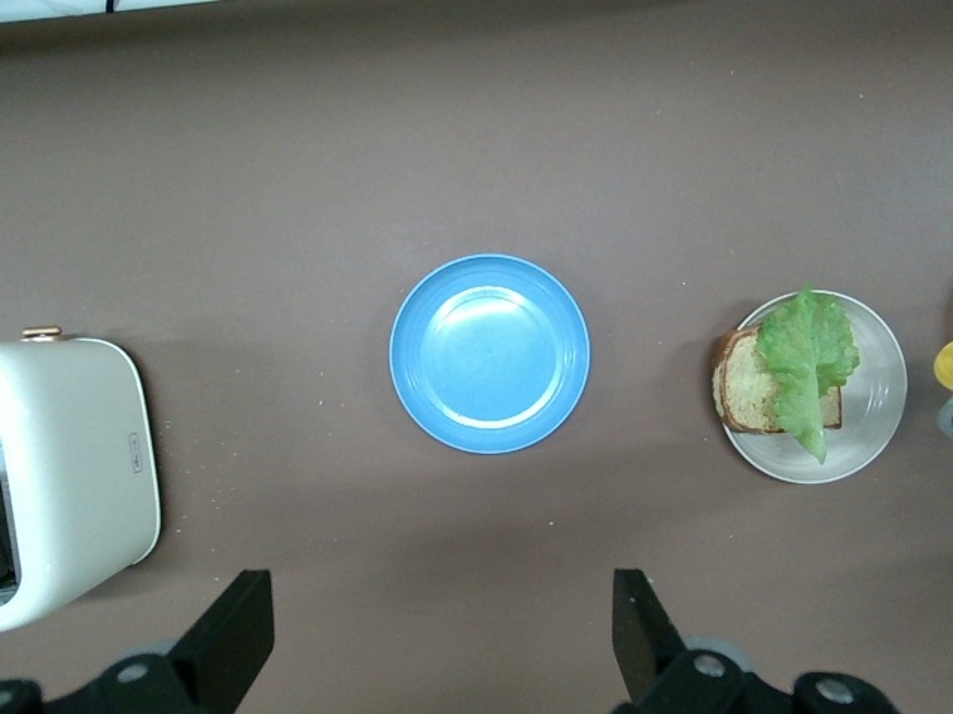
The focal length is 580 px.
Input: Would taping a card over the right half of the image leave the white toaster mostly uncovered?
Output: Yes
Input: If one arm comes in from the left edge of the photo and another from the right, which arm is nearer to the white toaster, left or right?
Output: Left
